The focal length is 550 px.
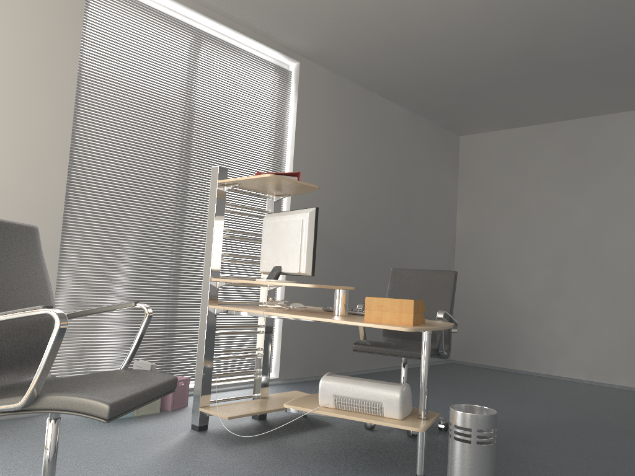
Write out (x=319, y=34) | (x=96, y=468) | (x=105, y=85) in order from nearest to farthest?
(x=96, y=468) → (x=105, y=85) → (x=319, y=34)

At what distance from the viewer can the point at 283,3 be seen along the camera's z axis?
4.16 m

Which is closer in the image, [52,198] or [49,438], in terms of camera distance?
[49,438]

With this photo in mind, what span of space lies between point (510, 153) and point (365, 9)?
3.46m

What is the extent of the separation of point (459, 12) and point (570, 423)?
3.14 metres

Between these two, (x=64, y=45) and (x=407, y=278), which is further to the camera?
(x=407, y=278)

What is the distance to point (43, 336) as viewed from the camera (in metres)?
1.96

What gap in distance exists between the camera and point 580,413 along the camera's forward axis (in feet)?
14.4

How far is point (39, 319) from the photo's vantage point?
1.94 m

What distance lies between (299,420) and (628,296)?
13.6ft

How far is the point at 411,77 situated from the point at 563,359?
3.57 meters

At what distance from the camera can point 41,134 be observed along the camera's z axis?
3375mm

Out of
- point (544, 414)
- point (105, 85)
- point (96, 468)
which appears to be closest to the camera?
point (96, 468)

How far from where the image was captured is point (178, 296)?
4.17m

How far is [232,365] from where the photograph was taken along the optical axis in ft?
14.9

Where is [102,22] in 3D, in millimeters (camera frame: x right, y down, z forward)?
(-1466, -1466, 3741)

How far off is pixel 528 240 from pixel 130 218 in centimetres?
473

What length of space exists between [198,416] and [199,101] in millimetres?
2419

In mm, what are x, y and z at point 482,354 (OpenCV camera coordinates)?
(2051, 1449, 6851)

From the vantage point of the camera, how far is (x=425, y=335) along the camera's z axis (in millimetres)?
2661

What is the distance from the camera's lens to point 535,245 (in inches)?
258

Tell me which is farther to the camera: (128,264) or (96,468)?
(128,264)

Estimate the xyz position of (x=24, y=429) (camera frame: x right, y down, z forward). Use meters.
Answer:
(-1.61, 1.05, 3.02)
